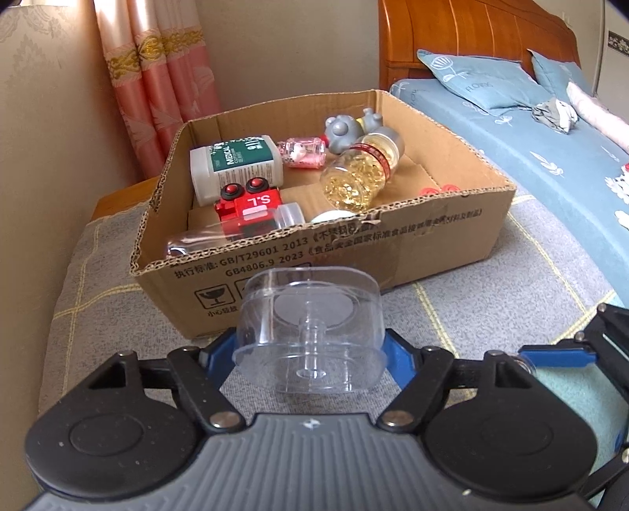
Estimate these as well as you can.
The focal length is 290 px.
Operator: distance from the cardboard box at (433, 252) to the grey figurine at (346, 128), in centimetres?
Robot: approximately 17.8 centimetres
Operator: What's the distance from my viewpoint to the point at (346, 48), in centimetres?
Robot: approximately 101.6 centimetres
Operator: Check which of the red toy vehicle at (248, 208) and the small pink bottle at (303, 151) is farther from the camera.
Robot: the small pink bottle
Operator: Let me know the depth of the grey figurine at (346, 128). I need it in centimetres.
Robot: approximately 29.0 centimetres
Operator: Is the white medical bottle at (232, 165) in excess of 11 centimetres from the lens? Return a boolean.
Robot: true
